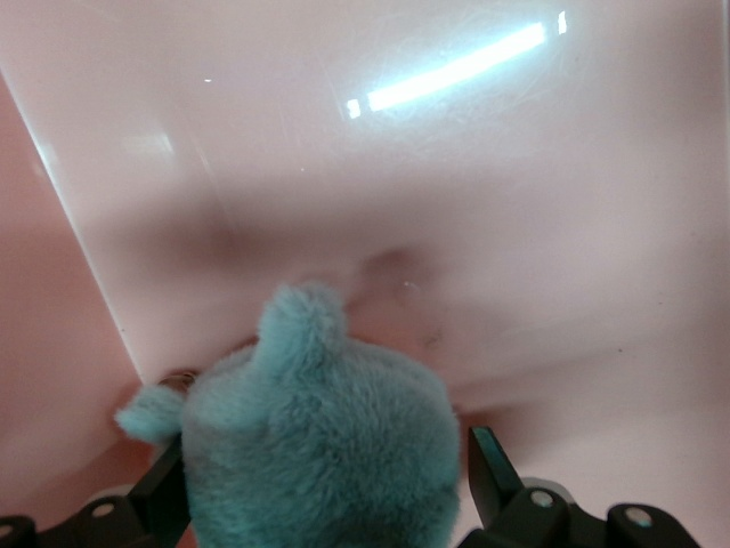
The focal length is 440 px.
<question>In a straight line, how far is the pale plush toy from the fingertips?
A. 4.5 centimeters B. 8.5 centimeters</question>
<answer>A. 4.5 centimeters</answer>
